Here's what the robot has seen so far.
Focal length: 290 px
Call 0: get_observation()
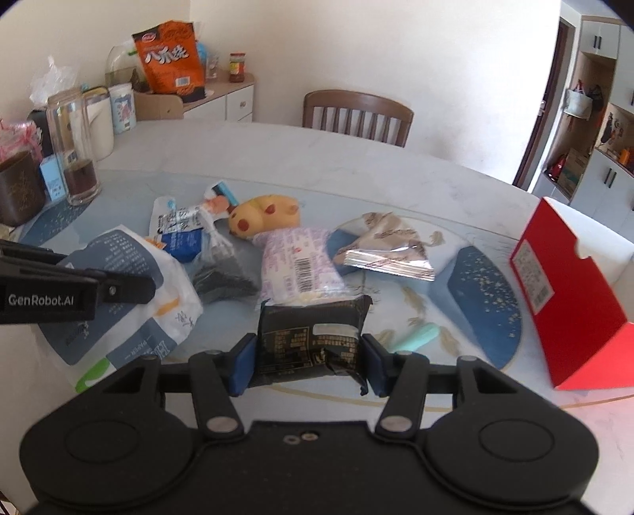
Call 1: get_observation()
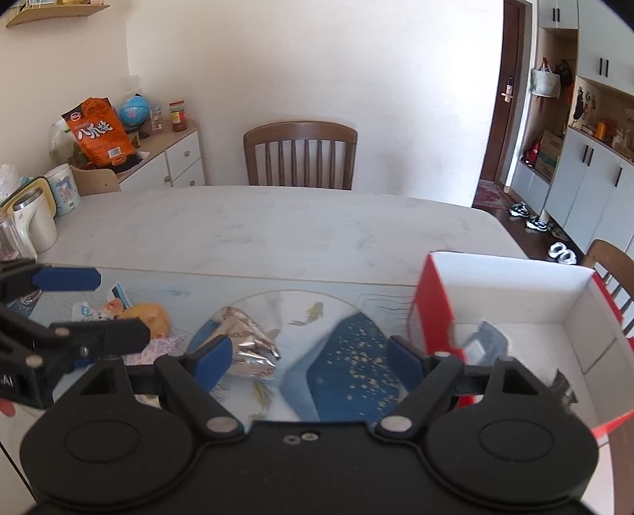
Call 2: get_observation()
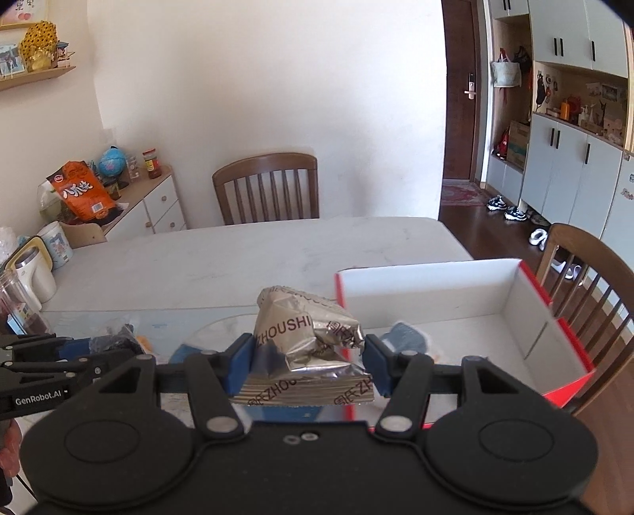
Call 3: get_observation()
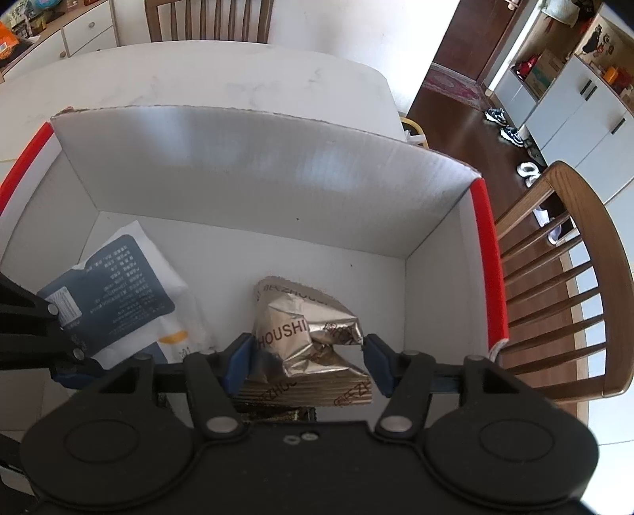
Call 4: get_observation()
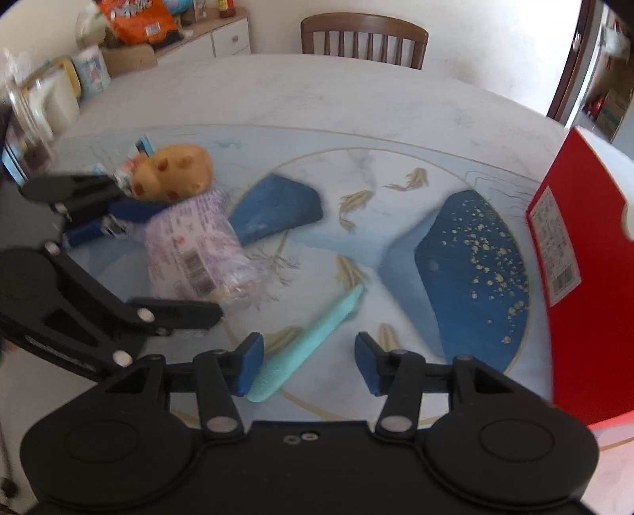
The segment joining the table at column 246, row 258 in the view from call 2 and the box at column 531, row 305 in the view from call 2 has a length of 53 centimeters.
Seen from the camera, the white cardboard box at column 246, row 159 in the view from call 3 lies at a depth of 16 centimeters.
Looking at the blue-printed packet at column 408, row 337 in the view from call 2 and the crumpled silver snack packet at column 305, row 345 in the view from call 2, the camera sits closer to the crumpled silver snack packet.
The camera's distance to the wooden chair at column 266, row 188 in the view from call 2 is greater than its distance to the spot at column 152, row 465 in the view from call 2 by 123 centimeters.
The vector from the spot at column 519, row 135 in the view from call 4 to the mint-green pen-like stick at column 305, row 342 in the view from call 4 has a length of 42 centimeters.
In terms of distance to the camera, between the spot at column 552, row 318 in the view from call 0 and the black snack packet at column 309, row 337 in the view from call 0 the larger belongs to the spot at column 552, row 318 in the view from call 0.
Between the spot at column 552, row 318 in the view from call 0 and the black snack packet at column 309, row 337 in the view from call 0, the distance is 28 centimeters.
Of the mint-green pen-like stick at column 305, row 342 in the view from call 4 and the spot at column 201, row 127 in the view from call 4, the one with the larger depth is the spot at column 201, row 127 in the view from call 4.
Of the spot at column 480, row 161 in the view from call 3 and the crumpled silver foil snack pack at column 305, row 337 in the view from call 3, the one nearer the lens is the crumpled silver foil snack pack at column 305, row 337 in the view from call 3.
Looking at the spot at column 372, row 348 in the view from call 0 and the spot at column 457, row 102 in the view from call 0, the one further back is the spot at column 457, row 102 in the view from call 0.
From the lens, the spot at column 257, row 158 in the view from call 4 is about 27 centimeters away.
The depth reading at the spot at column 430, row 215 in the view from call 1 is 56 centimeters.
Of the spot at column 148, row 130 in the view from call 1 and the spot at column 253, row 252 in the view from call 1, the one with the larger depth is the spot at column 148, row 130 in the view from call 1.
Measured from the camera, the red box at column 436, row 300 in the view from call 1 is 26 centimeters away.
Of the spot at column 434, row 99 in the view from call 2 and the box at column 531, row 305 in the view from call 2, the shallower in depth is the box at column 531, row 305 in the view from call 2.
